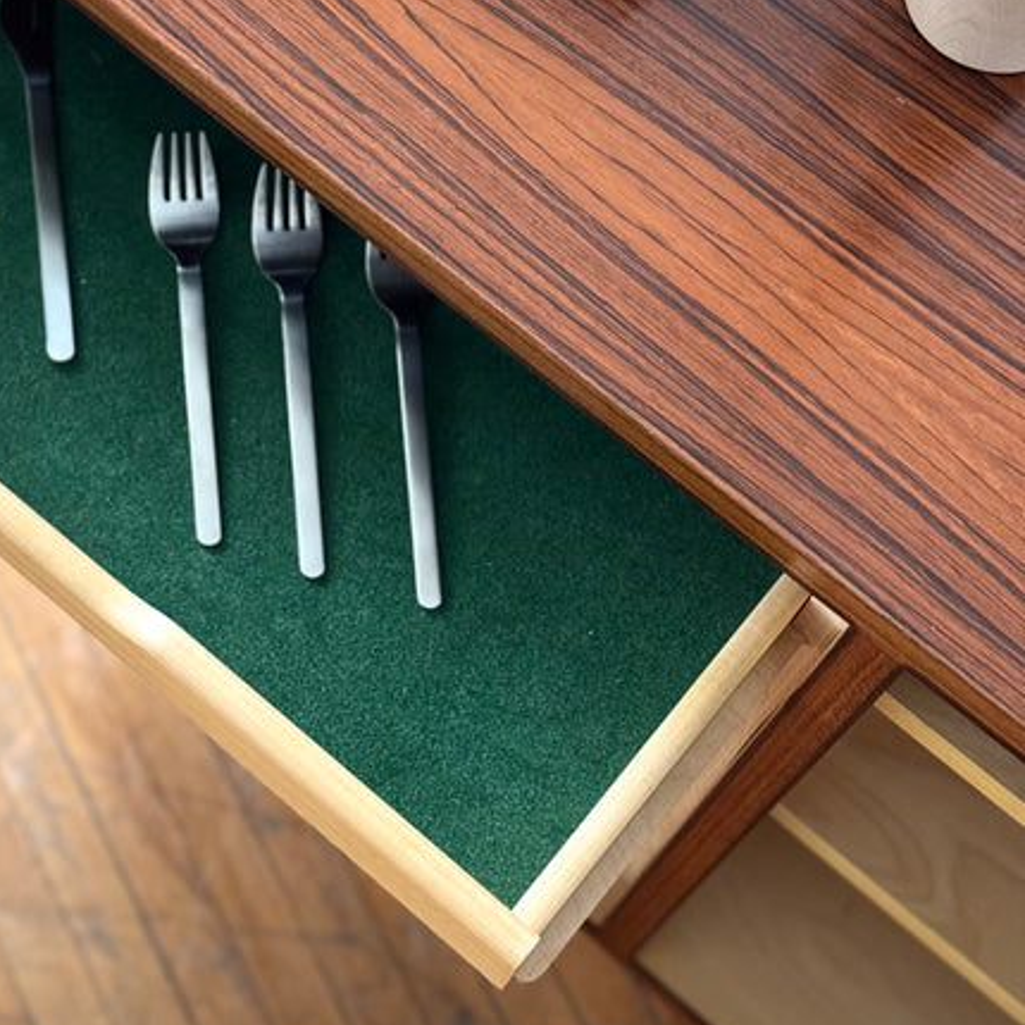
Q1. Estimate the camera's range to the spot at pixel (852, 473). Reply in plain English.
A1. About 1.3 meters from the camera.

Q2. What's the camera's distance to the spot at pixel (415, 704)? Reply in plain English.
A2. About 1.4 meters.

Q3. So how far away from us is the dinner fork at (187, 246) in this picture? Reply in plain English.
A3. About 1.4 meters from the camera.

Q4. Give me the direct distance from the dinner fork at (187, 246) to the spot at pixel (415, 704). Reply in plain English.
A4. Just about 0.2 meters.

